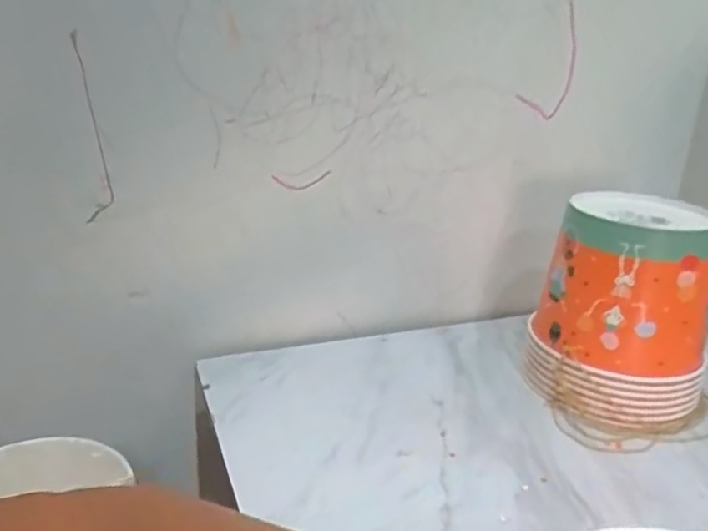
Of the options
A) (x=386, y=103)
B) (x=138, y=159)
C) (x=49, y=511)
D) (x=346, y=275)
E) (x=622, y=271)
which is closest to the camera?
(x=49, y=511)

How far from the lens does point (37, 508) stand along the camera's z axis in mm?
279

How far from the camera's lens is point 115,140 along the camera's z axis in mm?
739

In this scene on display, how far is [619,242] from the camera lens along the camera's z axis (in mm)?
534

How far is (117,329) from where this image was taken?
61.7cm

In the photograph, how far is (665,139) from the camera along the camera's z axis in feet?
2.52

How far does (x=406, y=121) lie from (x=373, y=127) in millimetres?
35

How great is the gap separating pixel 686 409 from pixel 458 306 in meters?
0.26

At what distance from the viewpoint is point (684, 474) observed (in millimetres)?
503

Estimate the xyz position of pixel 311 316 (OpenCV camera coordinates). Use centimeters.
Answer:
(-4.7, 5.6, 68.7)

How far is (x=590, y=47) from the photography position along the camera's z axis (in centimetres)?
68.4

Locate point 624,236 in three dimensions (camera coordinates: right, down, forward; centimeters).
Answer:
(22.8, -2.4, 53.3)

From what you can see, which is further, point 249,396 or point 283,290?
point 283,290

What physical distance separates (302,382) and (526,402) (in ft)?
0.70

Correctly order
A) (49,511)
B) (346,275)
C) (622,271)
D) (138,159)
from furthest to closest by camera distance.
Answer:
(138,159) > (346,275) > (622,271) > (49,511)

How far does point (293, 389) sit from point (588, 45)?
480 mm

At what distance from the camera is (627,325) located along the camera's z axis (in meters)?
0.54

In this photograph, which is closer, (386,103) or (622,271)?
(622,271)

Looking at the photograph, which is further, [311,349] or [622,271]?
[311,349]

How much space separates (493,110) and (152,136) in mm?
383

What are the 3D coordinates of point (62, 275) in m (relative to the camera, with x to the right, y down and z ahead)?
(-0.270, 0.010, 0.573)

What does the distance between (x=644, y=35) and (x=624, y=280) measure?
13.29 inches

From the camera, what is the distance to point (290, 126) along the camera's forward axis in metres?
0.59
